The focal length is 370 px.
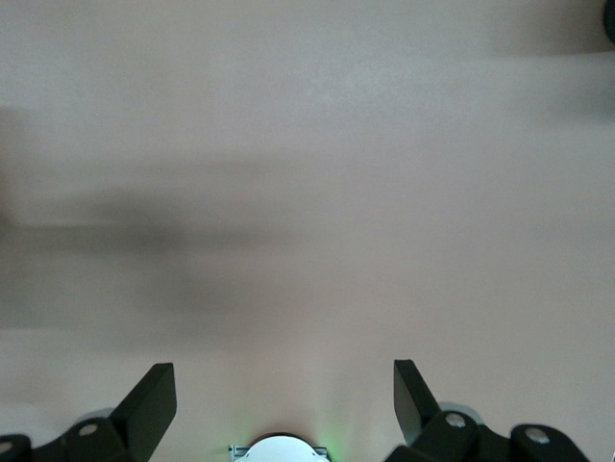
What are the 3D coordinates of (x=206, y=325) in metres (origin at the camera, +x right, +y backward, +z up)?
(-0.175, -0.625, -0.157)

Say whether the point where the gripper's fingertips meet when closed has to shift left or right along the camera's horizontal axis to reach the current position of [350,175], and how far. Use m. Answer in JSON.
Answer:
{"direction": "right", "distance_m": 0.071}

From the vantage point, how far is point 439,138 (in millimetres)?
541

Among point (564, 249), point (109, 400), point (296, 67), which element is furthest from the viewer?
point (109, 400)

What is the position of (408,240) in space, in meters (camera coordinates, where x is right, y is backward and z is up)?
(0.156, -0.588, -0.012)

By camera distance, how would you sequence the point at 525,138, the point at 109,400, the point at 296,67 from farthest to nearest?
the point at 109,400 → the point at 525,138 → the point at 296,67

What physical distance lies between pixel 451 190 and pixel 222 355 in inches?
18.38

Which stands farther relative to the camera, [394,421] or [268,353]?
[394,421]

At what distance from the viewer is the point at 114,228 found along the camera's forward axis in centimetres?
56.9

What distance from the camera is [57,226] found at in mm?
565

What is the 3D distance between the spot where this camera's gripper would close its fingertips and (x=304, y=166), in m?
0.415

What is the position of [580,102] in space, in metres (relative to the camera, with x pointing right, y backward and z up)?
(0.390, -0.530, 0.187)

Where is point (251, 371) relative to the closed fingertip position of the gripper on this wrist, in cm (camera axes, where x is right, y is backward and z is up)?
(-9.3, -49.2, -18.5)

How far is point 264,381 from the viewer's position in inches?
26.09

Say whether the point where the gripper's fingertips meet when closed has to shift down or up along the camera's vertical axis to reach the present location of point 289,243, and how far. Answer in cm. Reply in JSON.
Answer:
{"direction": "up", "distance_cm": 4.3}

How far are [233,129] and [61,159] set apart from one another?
25.6 cm

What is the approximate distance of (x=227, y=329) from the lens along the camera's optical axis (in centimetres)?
62.9

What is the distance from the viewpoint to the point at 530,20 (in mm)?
496

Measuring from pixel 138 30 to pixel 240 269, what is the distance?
36.2 cm

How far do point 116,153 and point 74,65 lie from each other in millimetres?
123

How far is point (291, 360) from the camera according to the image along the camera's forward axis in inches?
25.62

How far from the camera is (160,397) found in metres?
0.136

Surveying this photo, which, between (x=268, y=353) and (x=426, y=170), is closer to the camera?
(x=426, y=170)

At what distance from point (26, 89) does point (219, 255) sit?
0.347 metres

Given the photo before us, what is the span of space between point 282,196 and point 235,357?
0.974ft

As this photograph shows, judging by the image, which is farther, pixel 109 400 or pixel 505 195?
pixel 109 400

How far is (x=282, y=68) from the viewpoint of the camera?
50.6 cm
